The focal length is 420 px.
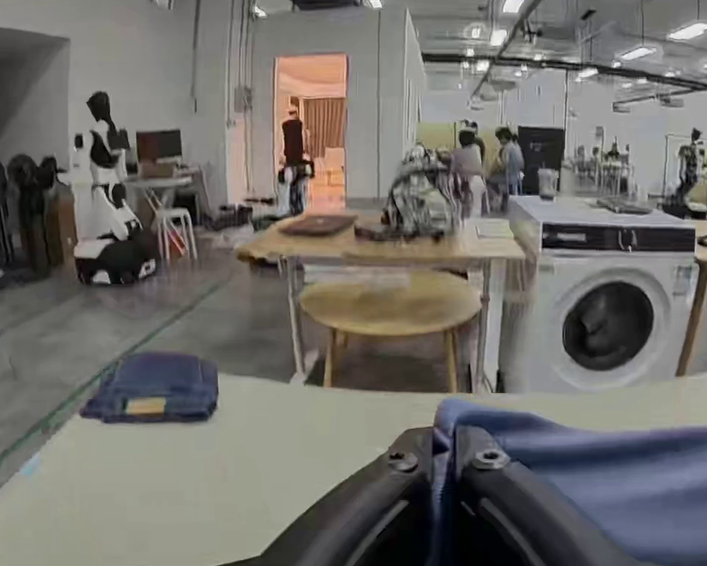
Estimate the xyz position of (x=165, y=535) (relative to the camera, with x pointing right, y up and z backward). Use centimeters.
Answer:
(-28.2, -35.7, -51.0)

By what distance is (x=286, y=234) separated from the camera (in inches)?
61.45

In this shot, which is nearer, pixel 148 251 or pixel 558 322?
pixel 558 322

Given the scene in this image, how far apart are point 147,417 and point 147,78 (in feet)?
17.783

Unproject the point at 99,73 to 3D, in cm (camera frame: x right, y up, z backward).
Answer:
(-303.8, 225.8, -399.4)

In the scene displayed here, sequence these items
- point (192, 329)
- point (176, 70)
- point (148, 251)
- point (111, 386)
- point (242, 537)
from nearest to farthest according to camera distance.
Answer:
1. point (242, 537)
2. point (111, 386)
3. point (192, 329)
4. point (148, 251)
5. point (176, 70)

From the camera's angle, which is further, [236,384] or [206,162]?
[206,162]

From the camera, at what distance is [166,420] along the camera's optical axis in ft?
2.487

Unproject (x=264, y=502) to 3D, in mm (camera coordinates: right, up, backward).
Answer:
(-146, -330, -588)

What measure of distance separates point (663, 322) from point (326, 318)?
1.249 metres

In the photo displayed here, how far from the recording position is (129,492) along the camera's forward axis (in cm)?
57.6

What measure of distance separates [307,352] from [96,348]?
1312 millimetres

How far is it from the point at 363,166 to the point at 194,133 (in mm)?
2513

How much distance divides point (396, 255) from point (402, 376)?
0.822 metres

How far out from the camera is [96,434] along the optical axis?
27.38 inches

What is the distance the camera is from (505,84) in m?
7.179

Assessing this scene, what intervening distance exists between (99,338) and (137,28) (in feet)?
13.715

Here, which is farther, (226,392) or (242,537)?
(226,392)

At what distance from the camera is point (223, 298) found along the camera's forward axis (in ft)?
9.922

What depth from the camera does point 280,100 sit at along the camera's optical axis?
608.0cm

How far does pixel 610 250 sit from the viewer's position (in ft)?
3.784

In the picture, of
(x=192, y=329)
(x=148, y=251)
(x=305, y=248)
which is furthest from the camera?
(x=148, y=251)

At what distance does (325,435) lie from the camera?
750 mm
